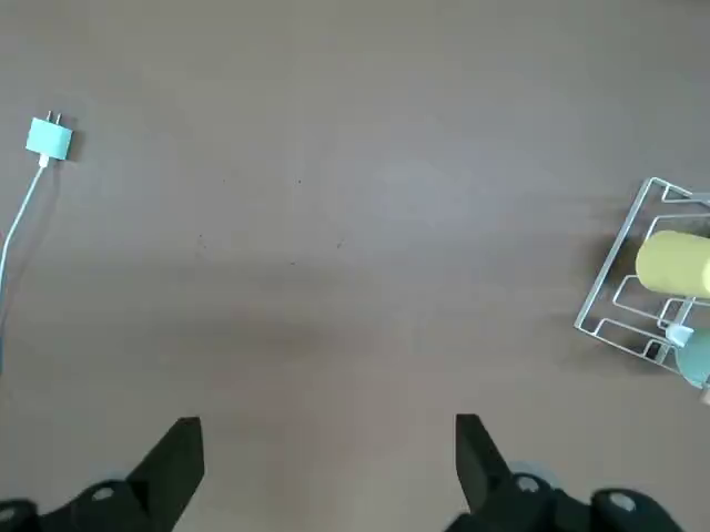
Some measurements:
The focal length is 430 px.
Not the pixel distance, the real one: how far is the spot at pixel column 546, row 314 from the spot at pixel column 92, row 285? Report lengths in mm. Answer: 638 mm
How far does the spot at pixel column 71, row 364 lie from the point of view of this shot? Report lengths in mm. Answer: 610 mm
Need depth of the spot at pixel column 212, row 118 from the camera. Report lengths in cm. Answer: 57.5 cm
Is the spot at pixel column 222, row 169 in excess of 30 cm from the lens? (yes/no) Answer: Yes
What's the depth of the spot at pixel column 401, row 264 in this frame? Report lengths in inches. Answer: 23.4 in
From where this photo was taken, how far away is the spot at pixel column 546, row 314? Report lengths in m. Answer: 0.600 m
